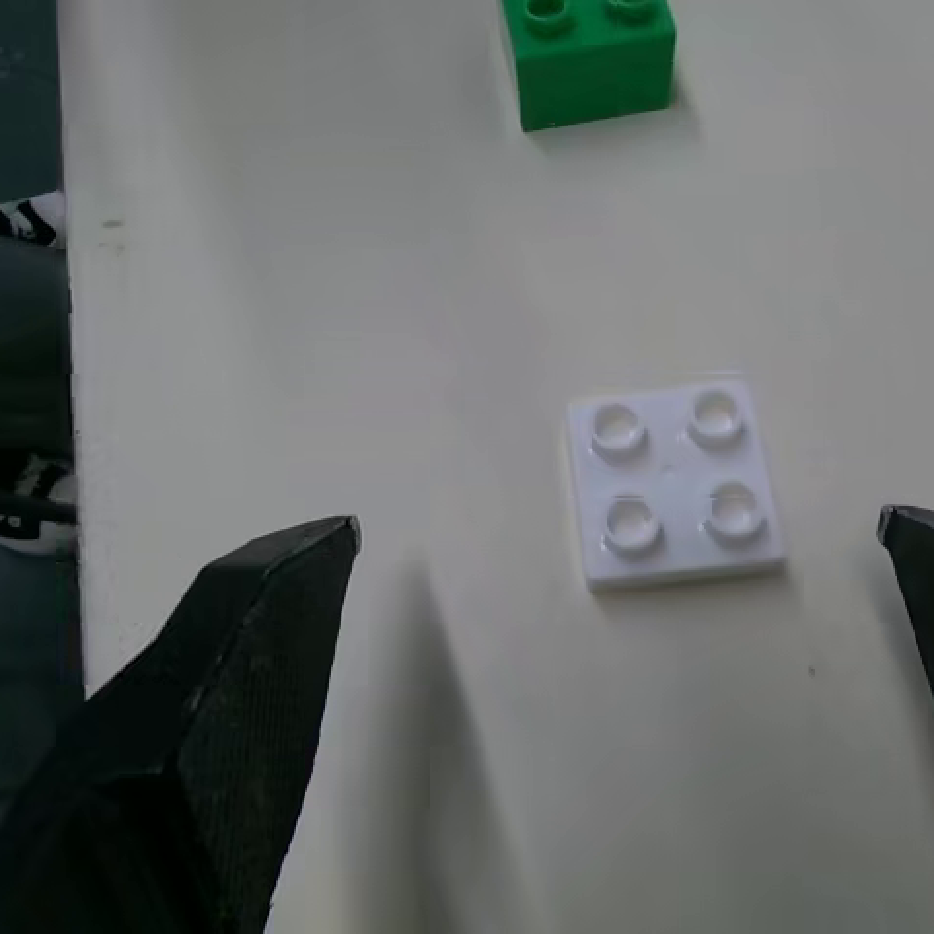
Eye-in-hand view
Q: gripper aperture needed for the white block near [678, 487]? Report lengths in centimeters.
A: ~3.1cm
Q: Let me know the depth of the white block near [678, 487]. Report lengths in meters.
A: ~0.124m
